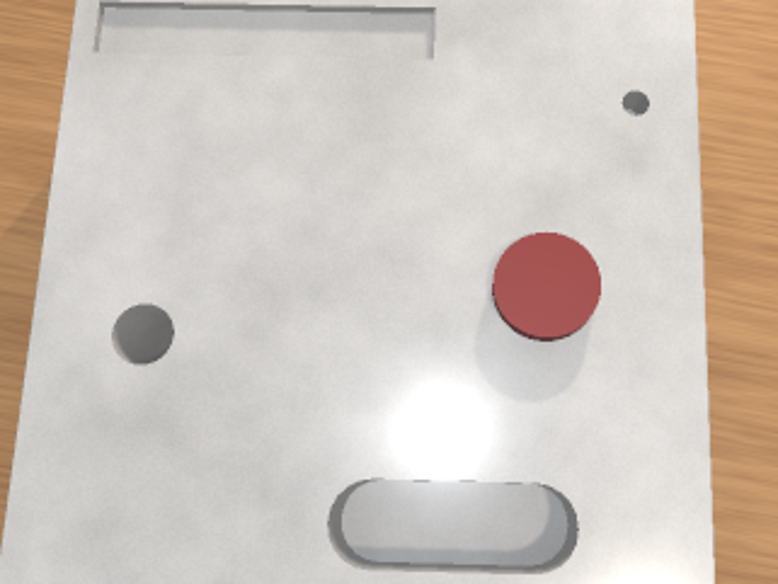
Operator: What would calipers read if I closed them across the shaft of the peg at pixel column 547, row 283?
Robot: 3.4cm.
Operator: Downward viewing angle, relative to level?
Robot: 75°.
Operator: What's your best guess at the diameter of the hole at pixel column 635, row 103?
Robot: 0.9cm.
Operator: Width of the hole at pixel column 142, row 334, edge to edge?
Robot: 2.0cm.
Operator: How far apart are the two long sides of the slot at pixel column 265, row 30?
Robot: 1.9cm.
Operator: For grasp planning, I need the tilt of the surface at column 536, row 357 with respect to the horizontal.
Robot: 0°.
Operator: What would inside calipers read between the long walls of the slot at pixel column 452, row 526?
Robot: 2.7cm.
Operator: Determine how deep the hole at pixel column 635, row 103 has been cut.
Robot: 1.4cm.
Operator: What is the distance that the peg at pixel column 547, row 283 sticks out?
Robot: 0.7cm.
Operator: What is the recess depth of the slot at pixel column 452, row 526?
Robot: 2.7cm.
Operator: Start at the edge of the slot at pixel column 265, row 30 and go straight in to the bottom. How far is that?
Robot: 0.4cm.
